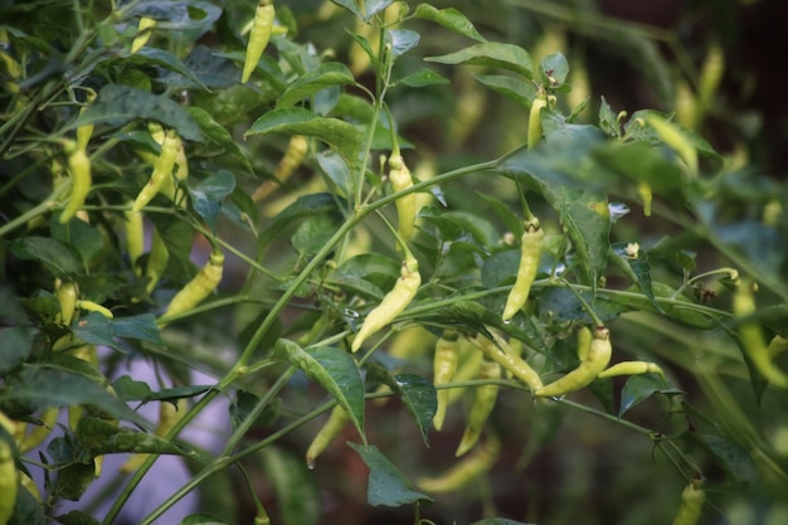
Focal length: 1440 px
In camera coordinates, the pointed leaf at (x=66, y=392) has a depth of 603 millimetres.
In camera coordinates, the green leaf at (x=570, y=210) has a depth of 662 millimetres.
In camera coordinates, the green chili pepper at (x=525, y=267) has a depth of 693 millimetres.
